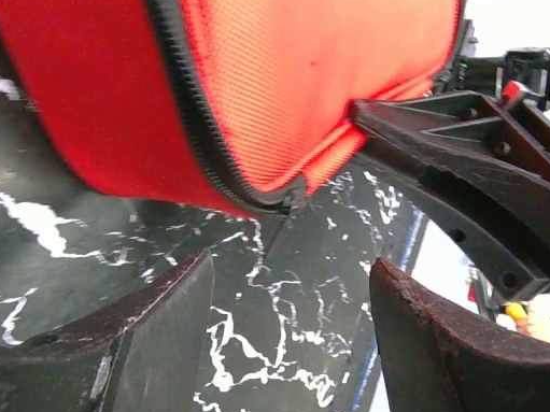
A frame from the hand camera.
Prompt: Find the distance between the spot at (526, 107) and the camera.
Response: In this image, the depth of the spot at (526, 107) is roughly 21.9cm.

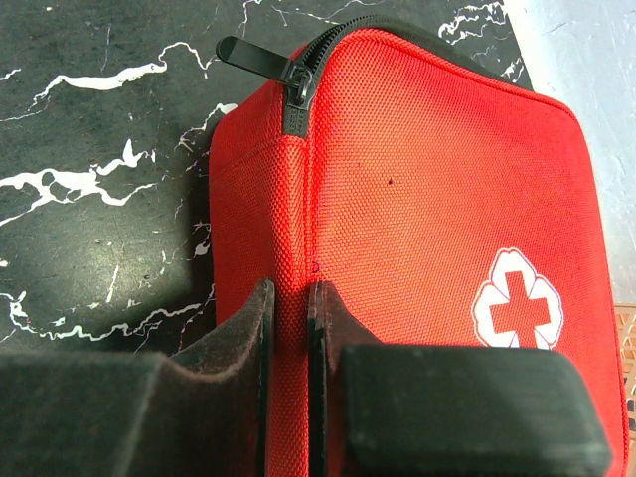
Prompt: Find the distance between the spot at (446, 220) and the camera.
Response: In this image, the depth of the spot at (446, 220) is roughly 17.8cm.

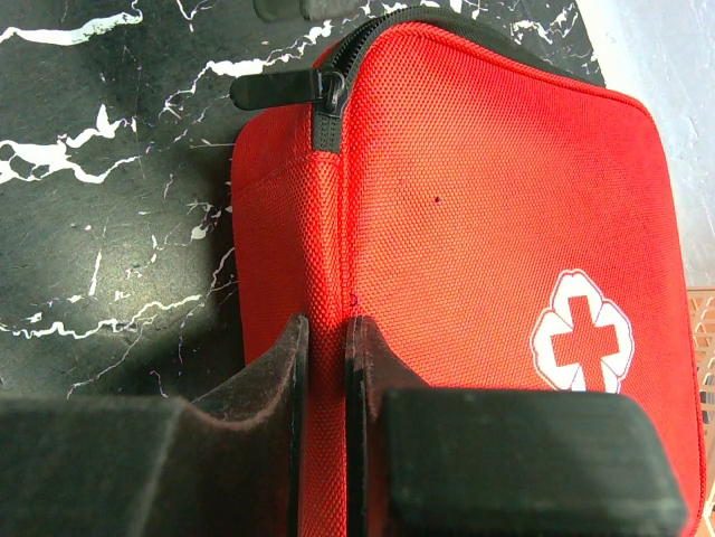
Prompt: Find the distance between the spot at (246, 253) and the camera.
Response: In this image, the depth of the spot at (246, 253) is roughly 17.0cm.

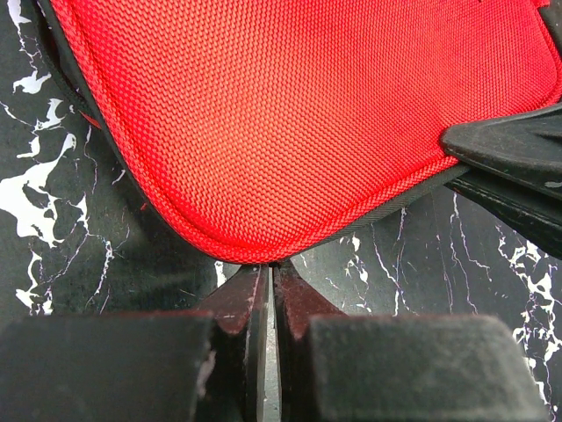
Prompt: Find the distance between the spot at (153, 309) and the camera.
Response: In this image, the depth of the spot at (153, 309) is roughly 18.3cm.

